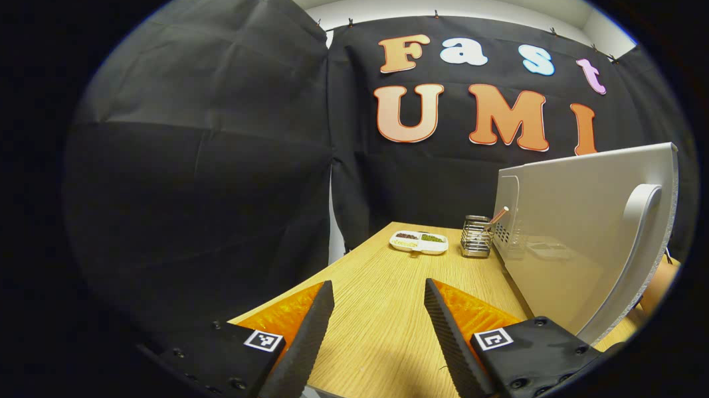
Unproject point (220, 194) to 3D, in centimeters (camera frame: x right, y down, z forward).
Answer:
(-40.8, -1.2, 55.2)

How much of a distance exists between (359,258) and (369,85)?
35.76 inches

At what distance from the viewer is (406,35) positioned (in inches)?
31.86

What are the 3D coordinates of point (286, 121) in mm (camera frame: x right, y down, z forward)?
(-274, -340, 748)

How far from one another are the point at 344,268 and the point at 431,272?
0.179 m

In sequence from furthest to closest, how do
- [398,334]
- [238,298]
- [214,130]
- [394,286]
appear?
[238,298] > [214,130] > [394,286] > [398,334]

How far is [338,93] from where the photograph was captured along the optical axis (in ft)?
3.182

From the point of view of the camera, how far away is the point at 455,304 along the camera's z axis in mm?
99

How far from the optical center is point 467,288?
31.4 centimetres

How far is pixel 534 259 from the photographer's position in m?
0.225

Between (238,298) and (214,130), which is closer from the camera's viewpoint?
(214,130)

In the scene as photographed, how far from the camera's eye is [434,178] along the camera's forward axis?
0.860m

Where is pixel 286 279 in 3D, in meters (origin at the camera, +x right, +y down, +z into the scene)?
(-0.309, 0.405, 0.846)

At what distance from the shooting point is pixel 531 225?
26.7 centimetres

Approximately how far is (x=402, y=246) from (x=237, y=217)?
1.718 ft

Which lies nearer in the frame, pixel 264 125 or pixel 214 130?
pixel 214 130

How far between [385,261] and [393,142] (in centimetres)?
63.4

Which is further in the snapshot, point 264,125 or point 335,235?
point 335,235

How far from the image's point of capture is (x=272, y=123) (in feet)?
2.267

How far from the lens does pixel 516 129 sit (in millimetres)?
654

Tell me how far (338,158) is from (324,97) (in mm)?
373

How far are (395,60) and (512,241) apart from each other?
3.397 ft

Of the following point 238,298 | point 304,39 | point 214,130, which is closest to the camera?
point 214,130
